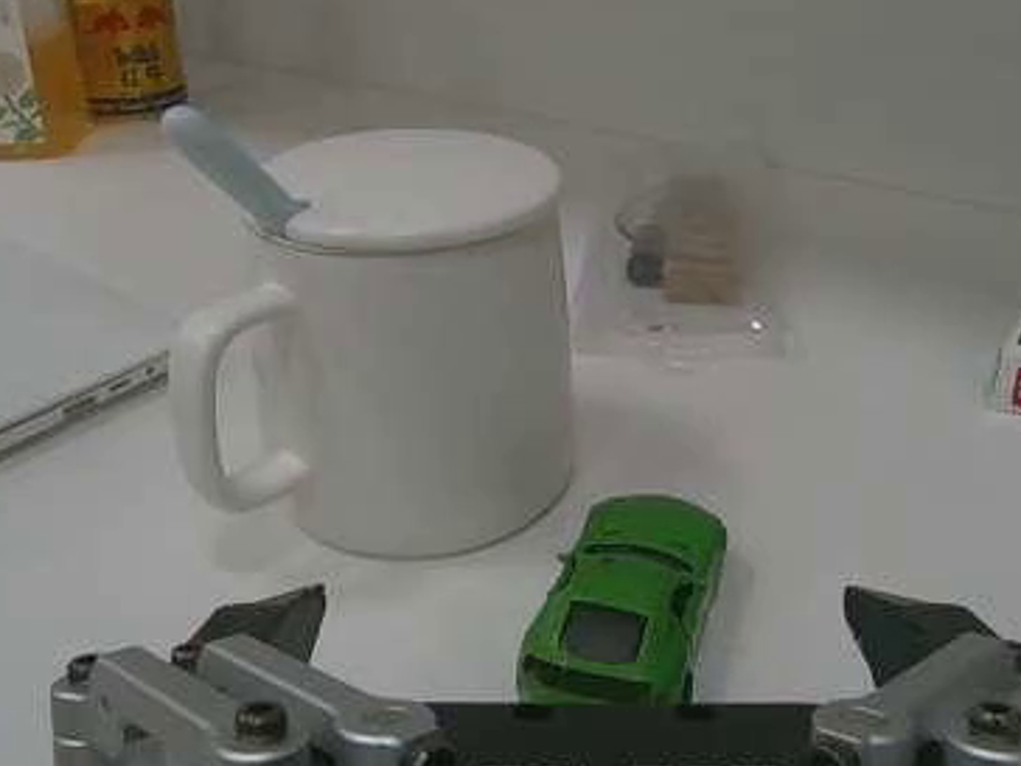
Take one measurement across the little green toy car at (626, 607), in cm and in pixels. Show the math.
True size ≈ 3.7 cm
Endpoints: (550, 588), (702, 627)
Apparent size = √((702 - 550)² + (627 - 588)²) = 157 px
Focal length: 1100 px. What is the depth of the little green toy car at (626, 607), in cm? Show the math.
Distance = focal length · true size / apparent size = 1100 · 3.7 / 157 = 25.9 cm
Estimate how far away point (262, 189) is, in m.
0.263
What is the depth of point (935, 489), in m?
0.326
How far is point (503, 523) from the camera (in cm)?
30.4
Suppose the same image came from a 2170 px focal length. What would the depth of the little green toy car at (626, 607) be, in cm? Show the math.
Distance = focal length · true size / apparent size = 2170 · 3.7 / 157 = 51.1 cm
